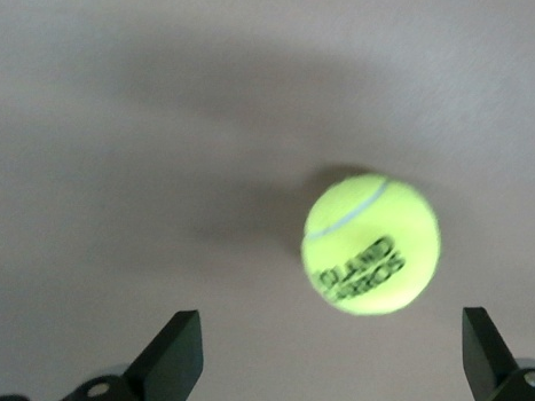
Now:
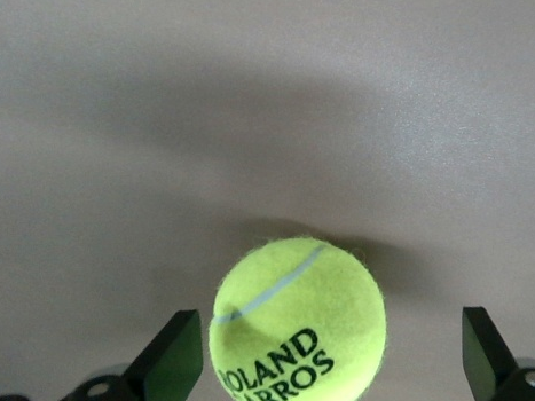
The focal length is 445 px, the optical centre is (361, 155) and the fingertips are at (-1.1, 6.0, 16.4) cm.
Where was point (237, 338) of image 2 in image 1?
[330, 246]
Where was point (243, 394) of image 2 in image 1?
[333, 290]
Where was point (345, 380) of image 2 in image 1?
[410, 279]
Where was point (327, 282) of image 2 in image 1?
[396, 206]
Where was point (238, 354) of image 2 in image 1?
[332, 258]
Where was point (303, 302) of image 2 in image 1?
[379, 219]
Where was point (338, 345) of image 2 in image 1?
[406, 251]
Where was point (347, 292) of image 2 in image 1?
[411, 214]
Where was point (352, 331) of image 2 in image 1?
[416, 242]
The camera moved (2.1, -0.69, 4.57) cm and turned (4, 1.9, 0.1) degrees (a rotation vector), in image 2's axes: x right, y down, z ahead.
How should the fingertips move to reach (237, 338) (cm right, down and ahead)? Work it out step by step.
In image 1: (330, 246)
Lens distortion: small
Corrected for the turn = (330, 246) rotated by (-4, -1.9, -0.1) degrees = (315, 279)
Disparity in x = 315 - 237 = 78 px
Pixels from centre = 315 - 361 = -46 px
Depth = (focal length * move right - pixels from centre * move ahead) / disparity = (445 * 2.1 - (-46) * 4.57) / 78 = (934.5 - (-210.22)) / 78 = 1144.72 / 78 = 14.7 cm
Right of the camera = (x - centre x) * depth / focal length = (237 - 361) * 14.7 / 445 = -4.1 cm
Down from the camera = (y - centre y) * depth / focal length = (338 - 155) * 14.7 / 445 = 6.0 cm
From the fingertips = (right, down, depth) - fingertips = (-4.1, 6.0, 14.7) - (-1.1, 6.0, 16.4) = (-3.0, 0.0, -1.7) cm
Between the fingers? maybe
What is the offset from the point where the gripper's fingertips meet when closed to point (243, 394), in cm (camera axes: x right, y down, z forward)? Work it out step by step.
In image 1: (333, 290)
Lens distortion: small
Corrected for the turn = (333, 290) rotated by (-4, -1.9, -0.1) degrees = (318, 325)
Disparity in x = 318 - 243 = 75 px
Pixels from centre = 318 - 361 = -43 px
Depth = (focal length * move right - pixels from centre * move ahead) / disparity = (445 * 2.1 - (-43) * 4.57) / 75 = (934.5 - (-196.51)) / 75 = 1131.01 / 75 = 15.1 cm
Right of the camera = (x - centre x) * depth / focal length = (243 - 361) * 15.1 / 445 = -4.0 cm
Down from the camera = (y - centre y) * depth / focal length = (394 - 155) * 15.1 / 445 = 8.1 cm
From the fingertips = (right, down, depth) - fingertips = (-4.0, 8.1, 15.1) - (-1.1, 6.0, 16.4) = (-2.9, 2.1, -1.3) cm
Between the fingers? no
